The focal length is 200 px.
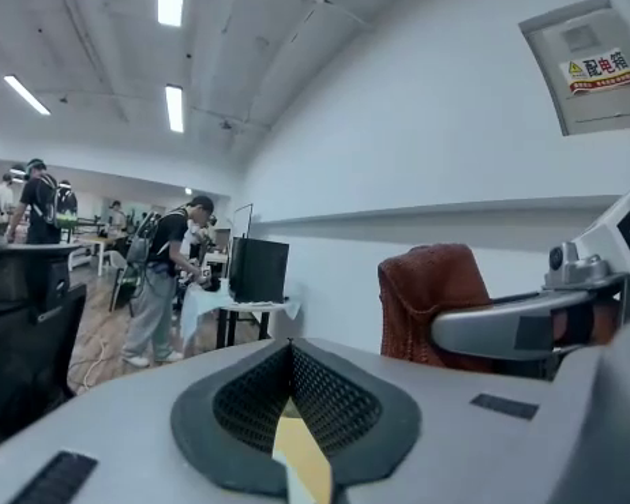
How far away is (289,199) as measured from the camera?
82.19 inches

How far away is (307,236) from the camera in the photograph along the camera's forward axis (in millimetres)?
1991

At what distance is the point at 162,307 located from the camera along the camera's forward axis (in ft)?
4.64

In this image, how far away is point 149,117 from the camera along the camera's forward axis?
2.82 metres

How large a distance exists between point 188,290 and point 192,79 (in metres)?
2.96

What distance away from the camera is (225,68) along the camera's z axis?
76.54 inches

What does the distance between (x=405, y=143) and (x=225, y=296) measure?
5.333ft

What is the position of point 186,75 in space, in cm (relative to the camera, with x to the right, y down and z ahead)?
(-177.2, -252.5, 198.0)

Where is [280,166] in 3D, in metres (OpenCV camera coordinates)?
(-0.428, -1.087, 2.455)

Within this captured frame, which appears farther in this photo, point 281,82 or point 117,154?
point 117,154

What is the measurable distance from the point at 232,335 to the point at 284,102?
10.114 ft

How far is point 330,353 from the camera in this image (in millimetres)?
93

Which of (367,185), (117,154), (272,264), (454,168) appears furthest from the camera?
(117,154)

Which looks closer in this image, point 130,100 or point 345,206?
point 345,206

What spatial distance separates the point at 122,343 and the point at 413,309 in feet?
8.37

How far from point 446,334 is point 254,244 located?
1.47m

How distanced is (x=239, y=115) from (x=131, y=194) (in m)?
3.21

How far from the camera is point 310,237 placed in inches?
76.15

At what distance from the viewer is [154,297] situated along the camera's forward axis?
53.61 inches

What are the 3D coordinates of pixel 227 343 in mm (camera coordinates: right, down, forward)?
(-921, 1009, 2001)

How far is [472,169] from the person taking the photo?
0.70m

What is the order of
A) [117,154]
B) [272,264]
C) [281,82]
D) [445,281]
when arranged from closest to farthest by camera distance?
[445,281]
[272,264]
[281,82]
[117,154]

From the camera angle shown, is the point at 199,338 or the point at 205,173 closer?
the point at 199,338
